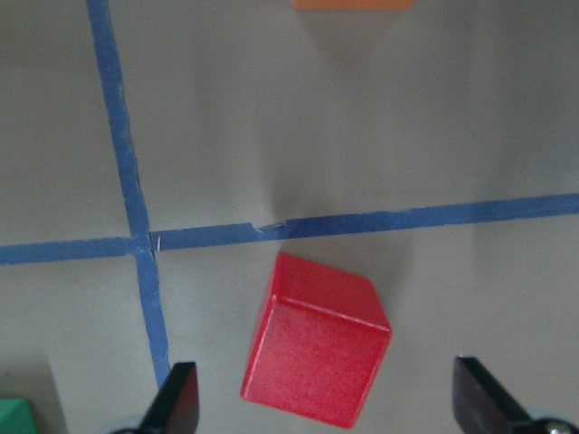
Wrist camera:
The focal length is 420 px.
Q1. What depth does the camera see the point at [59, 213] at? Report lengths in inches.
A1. 8.0

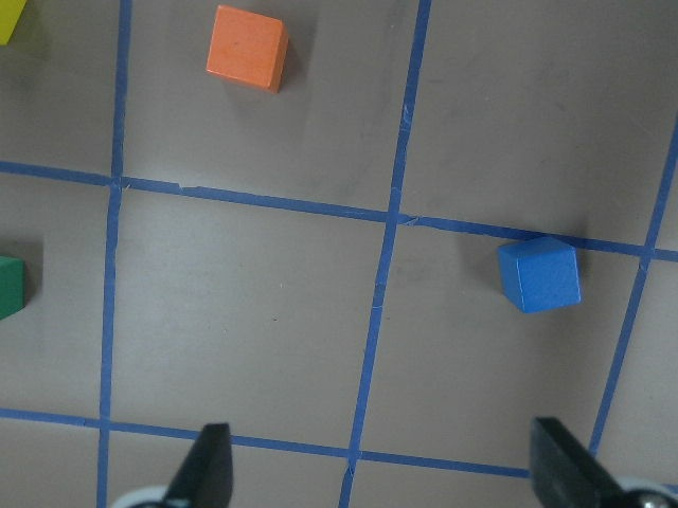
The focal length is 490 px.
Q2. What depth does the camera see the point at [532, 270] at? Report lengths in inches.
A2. 15.8

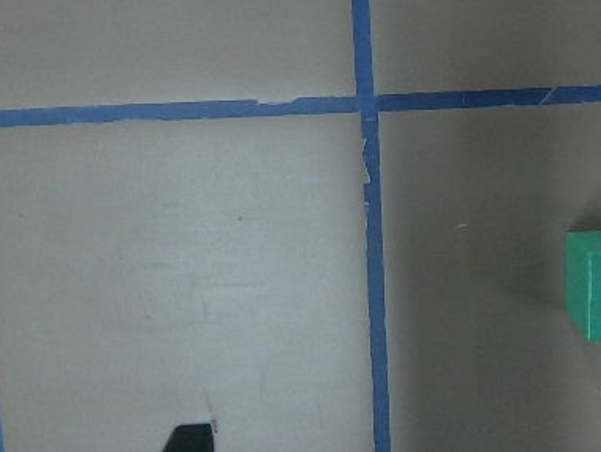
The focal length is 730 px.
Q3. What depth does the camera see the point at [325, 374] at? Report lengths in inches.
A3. 17.8

